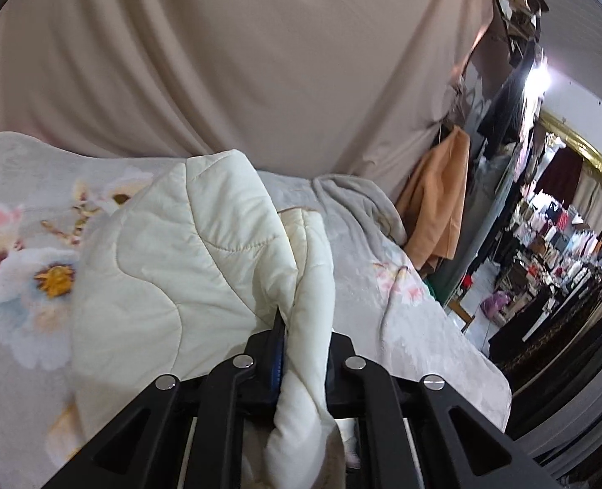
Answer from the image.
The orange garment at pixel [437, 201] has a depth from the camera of 75 cm.
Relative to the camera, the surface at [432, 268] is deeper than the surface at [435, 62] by 33 cm.
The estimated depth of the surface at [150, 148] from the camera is 45 cm.
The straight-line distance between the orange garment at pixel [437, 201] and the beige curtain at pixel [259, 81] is 65 cm.
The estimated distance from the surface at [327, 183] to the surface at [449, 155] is 46 cm.
